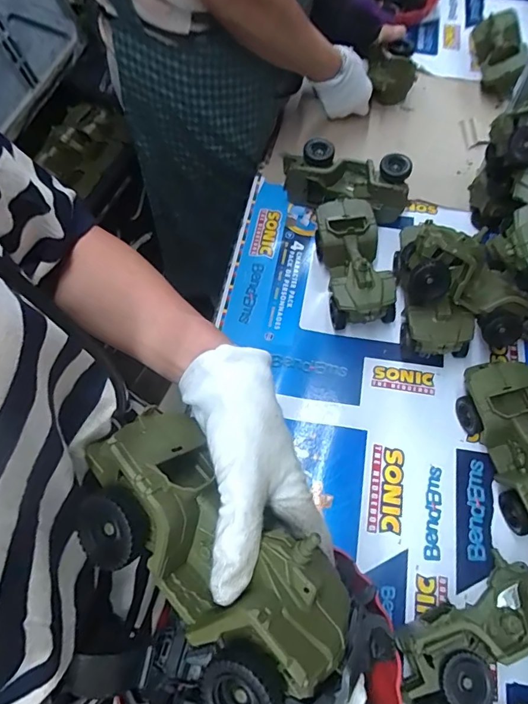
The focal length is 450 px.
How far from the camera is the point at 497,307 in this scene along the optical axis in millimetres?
494

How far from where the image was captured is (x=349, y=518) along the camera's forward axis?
499 millimetres

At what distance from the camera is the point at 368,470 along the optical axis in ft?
1.702

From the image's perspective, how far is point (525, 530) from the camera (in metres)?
0.449

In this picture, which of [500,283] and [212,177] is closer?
[500,283]

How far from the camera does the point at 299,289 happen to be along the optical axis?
2.079 ft

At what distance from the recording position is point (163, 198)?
80.6 centimetres

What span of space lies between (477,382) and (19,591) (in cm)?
44.4

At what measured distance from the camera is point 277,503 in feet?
0.930

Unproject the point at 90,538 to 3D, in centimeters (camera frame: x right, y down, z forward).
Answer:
(-10.1, 10.9, 27.6)

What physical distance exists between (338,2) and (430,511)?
2.454ft

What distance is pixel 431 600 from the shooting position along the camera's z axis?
45.7 centimetres

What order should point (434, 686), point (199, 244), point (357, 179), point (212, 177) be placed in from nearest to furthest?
point (434, 686), point (357, 179), point (212, 177), point (199, 244)

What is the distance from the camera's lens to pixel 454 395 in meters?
0.544

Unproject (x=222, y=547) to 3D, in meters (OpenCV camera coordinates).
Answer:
(-0.021, 0.103, 0.243)

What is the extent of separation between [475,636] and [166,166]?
743mm

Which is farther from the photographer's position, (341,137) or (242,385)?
(341,137)

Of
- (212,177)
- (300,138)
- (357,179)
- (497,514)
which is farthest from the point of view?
(300,138)

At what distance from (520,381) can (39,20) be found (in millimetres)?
952

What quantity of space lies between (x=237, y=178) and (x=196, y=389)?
1.755 ft

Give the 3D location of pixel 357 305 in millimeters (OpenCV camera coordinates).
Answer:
(117, -58, 539)

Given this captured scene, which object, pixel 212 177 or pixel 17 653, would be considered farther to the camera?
pixel 212 177

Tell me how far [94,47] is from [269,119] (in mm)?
768
